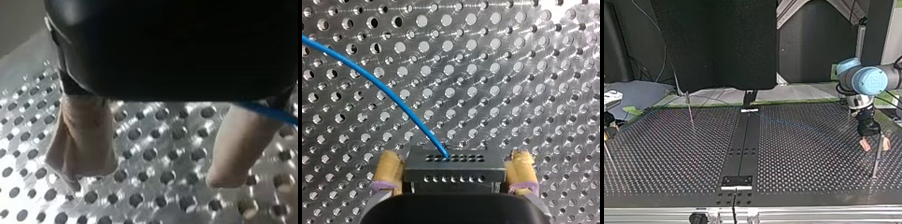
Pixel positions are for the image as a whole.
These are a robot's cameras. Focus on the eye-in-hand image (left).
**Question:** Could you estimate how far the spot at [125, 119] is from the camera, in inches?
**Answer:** 9.5 inches

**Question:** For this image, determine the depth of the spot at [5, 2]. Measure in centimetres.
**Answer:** 216.8 centimetres

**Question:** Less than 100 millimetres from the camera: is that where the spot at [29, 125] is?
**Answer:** nope

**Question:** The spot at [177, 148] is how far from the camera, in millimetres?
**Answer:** 211 millimetres

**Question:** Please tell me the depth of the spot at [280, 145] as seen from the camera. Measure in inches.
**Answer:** 7.4 inches

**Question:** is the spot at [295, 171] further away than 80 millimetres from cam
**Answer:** yep

